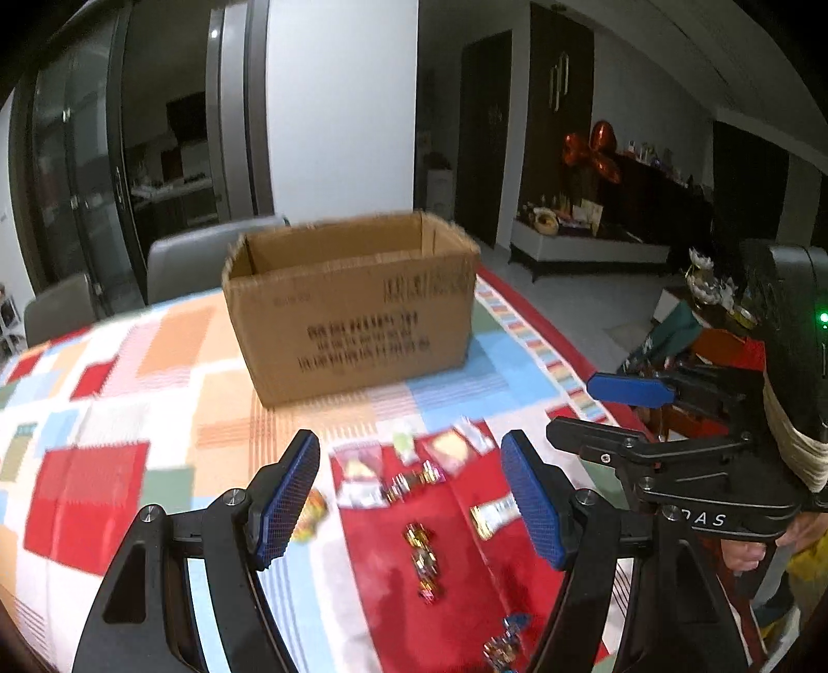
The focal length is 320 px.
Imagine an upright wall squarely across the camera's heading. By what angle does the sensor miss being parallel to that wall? 37 deg
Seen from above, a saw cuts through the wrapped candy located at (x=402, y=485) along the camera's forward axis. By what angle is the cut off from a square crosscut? 27 deg
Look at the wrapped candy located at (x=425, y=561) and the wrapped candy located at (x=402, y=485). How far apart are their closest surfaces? 1 in
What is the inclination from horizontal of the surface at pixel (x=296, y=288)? 89 deg
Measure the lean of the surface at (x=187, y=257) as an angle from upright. 31 deg
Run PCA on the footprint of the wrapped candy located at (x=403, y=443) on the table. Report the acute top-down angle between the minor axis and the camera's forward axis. 79 deg
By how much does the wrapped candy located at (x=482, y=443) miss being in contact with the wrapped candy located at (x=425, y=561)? 4 in
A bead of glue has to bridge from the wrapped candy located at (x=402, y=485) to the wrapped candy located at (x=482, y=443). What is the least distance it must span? 2 in
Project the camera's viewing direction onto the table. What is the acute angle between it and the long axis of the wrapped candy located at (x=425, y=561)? 14 deg
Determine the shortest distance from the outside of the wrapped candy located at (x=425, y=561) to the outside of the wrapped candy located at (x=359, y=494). 1 in
